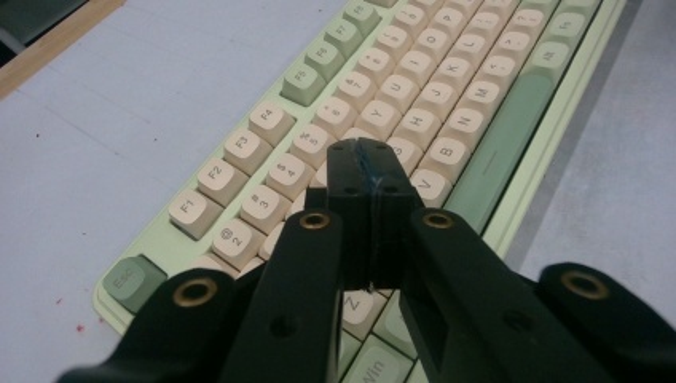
State how much farther from the camera the point at (499,56) is than the point at (362,313). (in centimeters)
about 4.7 cm
What's the depth to the point at (275,112) (centimeters)?
about 17.0 cm
depth of the point at (244,230)
(in centimeters)
about 14.5 cm
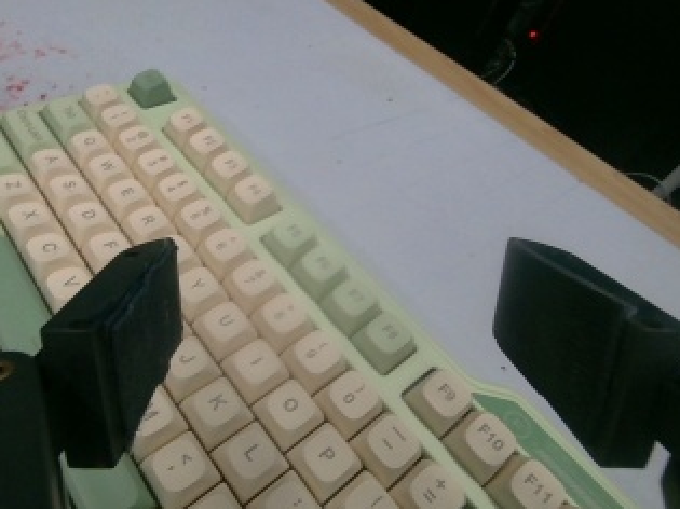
What's the depth to the point at (525,311) (centimeters)?
about 9.6 cm
depth of the point at (260,441)
(in centimeters)
about 14.2 cm
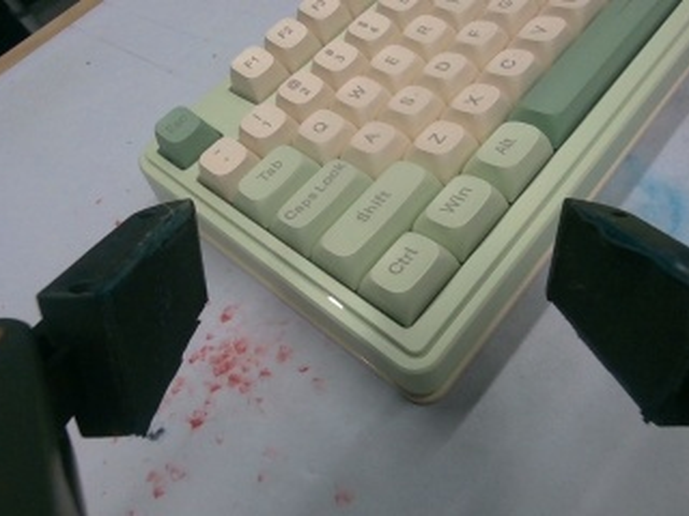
What's the depth to the point at (209,239) (centimeters)?
about 17.8 cm
depth of the point at (265,44)
(in centimeters)
about 18.4 cm
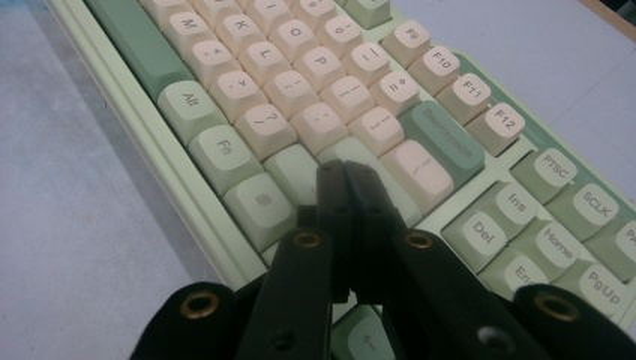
What's the depth to the point at (561,113) (centimeters)?
about 21.3 cm
depth of the point at (554,224)
(in centimeters)
about 11.7 cm
